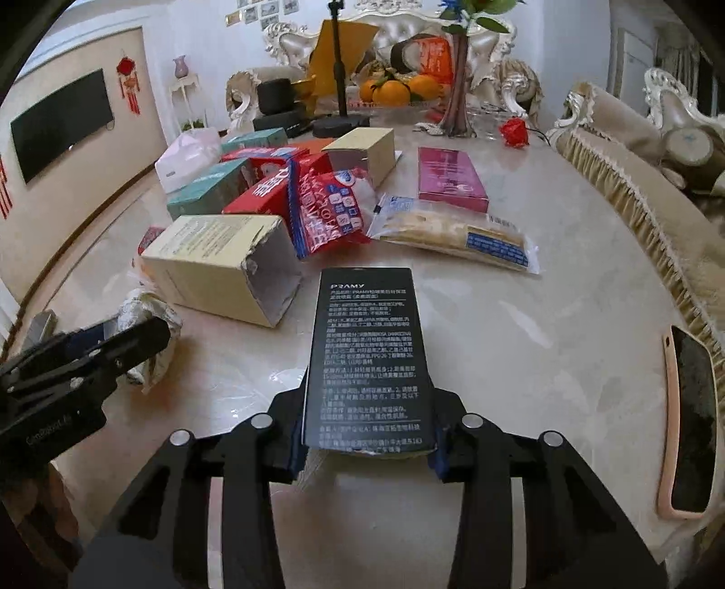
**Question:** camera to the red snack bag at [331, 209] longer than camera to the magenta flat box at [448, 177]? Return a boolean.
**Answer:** False

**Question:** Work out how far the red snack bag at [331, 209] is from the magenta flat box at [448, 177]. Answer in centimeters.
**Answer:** 11.0

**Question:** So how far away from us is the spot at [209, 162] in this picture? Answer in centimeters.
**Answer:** 32.6

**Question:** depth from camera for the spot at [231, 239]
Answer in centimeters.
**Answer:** 12.9

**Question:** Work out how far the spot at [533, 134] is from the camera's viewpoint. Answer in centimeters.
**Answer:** 46.6

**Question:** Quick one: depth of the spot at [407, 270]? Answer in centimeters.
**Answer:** 11.9

